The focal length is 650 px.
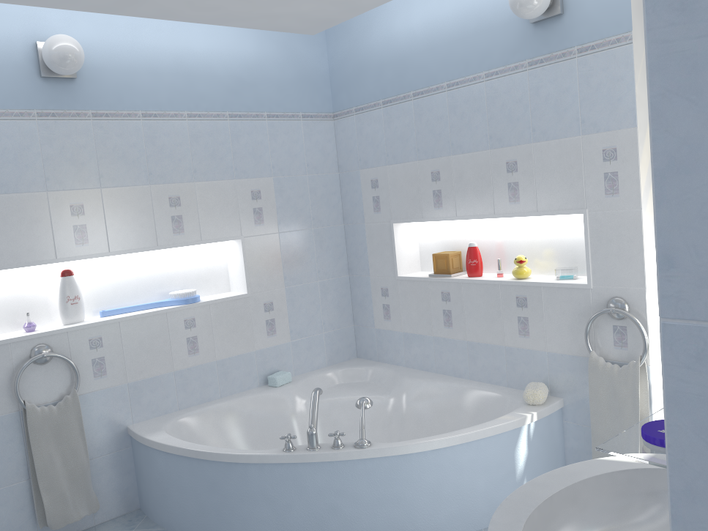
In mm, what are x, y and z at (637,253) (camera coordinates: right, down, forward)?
(1189, -49, 2725)

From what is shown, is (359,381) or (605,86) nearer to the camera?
(605,86)

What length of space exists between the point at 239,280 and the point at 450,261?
123 cm

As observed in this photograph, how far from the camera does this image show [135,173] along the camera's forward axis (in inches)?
132

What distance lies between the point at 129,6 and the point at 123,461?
219cm

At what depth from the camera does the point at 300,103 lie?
13.1 feet

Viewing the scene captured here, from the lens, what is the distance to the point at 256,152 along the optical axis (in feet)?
12.4

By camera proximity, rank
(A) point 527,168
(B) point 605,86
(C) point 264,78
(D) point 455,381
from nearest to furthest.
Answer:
(B) point 605,86 → (A) point 527,168 → (D) point 455,381 → (C) point 264,78

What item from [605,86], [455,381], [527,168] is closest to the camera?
[605,86]

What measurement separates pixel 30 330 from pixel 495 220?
2.41m

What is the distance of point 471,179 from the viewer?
132 inches

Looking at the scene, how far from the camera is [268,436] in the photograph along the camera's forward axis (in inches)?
142

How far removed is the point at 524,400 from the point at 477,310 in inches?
22.4

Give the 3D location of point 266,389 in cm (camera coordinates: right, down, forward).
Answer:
(-51, 72, 377)

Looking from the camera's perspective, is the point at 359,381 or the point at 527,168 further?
the point at 359,381

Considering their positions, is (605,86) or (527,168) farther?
(527,168)

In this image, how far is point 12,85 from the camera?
117 inches

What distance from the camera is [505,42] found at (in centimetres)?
308

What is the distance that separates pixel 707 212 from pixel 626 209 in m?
2.28

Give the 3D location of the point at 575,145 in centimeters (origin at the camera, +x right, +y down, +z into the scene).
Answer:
(98, -53, 287)

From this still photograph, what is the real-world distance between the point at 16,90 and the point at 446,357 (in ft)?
8.39

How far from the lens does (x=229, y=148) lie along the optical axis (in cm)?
368

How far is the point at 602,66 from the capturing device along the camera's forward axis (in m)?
2.73
